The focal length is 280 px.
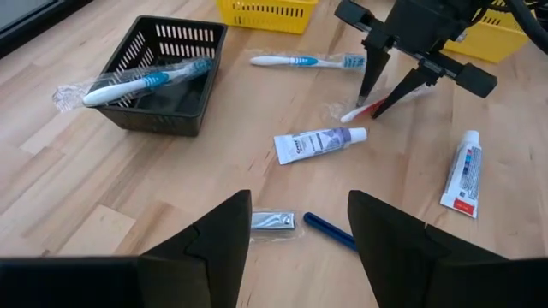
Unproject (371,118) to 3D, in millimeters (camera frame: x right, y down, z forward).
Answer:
(118, -47, 344)

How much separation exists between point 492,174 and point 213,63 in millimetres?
337

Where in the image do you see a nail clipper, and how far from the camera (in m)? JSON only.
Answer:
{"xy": [274, 222], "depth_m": 0.249}

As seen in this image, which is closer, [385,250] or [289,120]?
[385,250]

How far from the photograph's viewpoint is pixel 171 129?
291mm

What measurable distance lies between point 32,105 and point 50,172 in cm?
10.4

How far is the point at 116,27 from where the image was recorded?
409mm

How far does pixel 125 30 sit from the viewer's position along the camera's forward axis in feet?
1.34

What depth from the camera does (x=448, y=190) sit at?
0.941 ft

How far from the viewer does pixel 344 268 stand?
0.800 ft

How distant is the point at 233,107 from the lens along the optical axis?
13.32 inches

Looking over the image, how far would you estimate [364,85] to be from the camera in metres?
0.33

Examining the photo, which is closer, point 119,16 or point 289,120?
point 289,120

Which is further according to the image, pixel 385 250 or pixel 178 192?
pixel 178 192

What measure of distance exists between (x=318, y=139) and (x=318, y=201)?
6.8 centimetres

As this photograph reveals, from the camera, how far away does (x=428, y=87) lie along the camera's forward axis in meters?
0.38

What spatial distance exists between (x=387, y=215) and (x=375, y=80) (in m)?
0.28

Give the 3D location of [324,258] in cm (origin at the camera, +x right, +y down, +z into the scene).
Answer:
(4.3, 9.1, 24.7)
